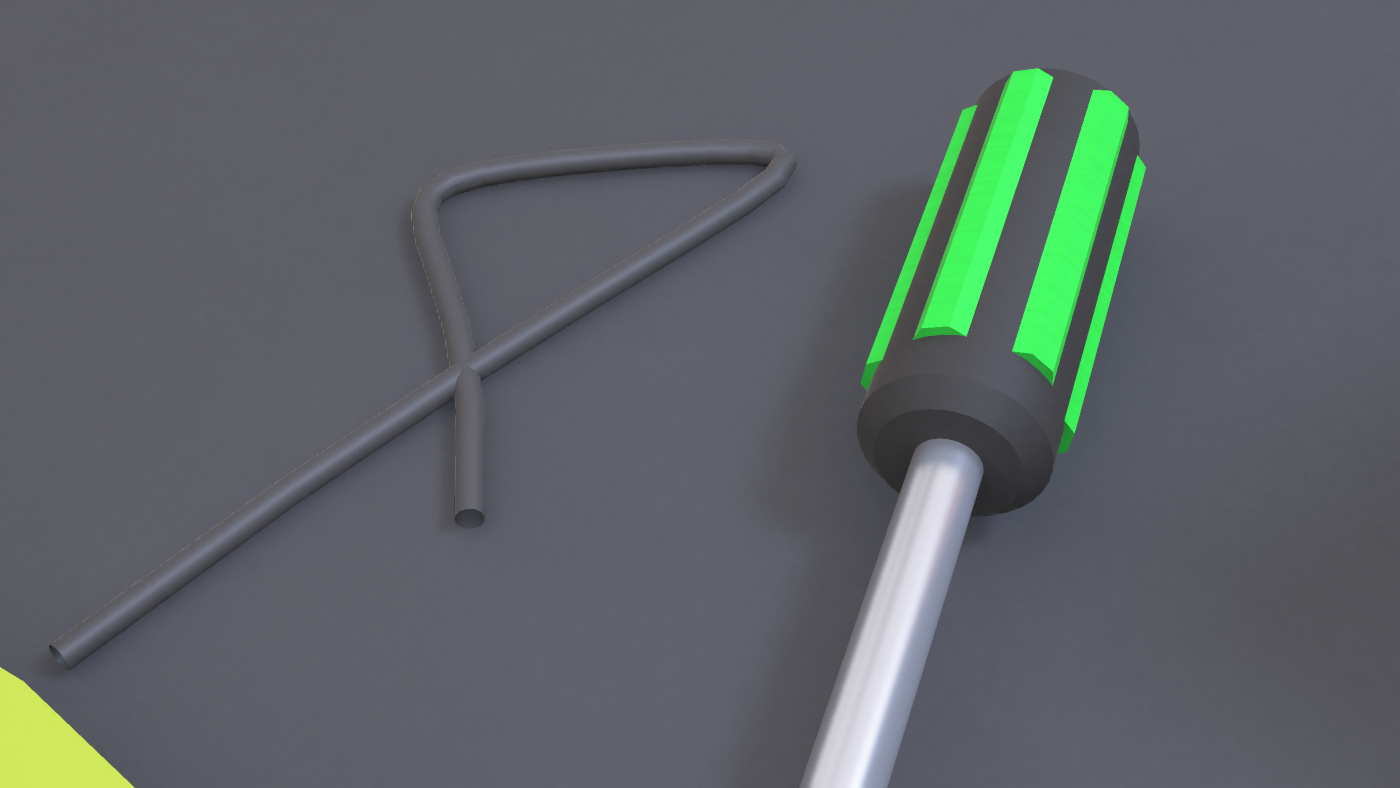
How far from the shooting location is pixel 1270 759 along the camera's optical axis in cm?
22.9

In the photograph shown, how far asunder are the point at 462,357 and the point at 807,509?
0.170ft

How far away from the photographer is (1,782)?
20.9cm

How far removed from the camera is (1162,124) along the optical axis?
30.9 centimetres

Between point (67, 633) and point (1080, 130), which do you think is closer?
point (67, 633)

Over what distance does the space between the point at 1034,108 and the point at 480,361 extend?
0.08 metres

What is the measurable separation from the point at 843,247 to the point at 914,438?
0.182ft

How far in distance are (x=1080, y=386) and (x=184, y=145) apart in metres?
0.14

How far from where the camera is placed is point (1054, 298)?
0.807 ft

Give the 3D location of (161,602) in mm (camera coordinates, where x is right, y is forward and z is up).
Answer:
(-66, 242, -26)

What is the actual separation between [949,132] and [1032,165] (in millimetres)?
47

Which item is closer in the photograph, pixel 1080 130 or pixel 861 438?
pixel 861 438

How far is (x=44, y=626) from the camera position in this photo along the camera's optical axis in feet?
0.79

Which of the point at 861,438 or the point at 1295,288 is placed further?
the point at 1295,288

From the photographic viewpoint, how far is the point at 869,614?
8.73 inches

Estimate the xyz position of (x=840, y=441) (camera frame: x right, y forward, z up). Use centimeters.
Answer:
(1.9, 26.3, -0.6)

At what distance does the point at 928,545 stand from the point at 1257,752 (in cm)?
4.5

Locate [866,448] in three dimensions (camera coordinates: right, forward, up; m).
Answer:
(0.021, 0.247, -0.007)

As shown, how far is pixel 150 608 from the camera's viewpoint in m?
0.24

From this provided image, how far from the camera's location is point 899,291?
0.844ft

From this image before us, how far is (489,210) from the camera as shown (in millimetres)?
294
